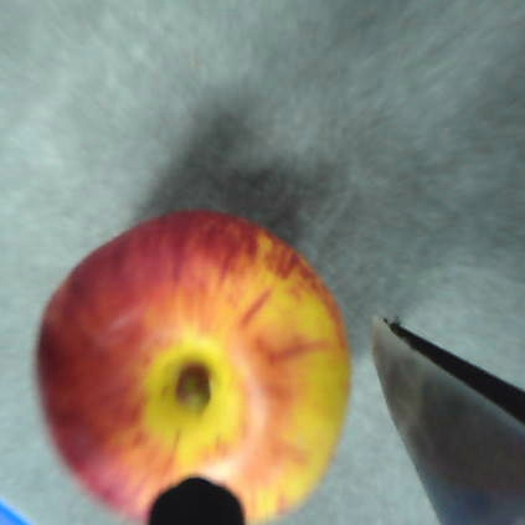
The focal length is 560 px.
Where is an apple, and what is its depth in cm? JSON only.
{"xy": [194, 358], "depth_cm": 11.8}
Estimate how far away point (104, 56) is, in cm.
16.5
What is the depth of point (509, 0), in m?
0.148
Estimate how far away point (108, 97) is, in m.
0.168
